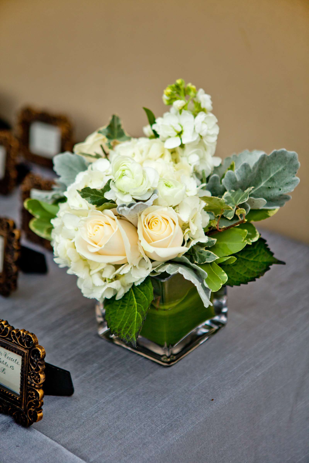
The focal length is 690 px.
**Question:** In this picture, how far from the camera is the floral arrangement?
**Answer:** About 24.3 in.

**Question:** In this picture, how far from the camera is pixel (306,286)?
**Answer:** About 32.4 in.

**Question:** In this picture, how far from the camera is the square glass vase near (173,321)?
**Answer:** About 26.6 in.

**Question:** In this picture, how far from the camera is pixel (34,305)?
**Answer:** About 31.2 in.

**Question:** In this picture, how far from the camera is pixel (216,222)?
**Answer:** About 25.8 in.

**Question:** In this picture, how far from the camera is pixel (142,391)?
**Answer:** About 26.3 in.

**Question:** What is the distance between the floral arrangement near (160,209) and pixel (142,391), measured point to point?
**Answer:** About 7.2 in.

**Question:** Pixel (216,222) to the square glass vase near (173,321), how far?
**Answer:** About 4.2 in.

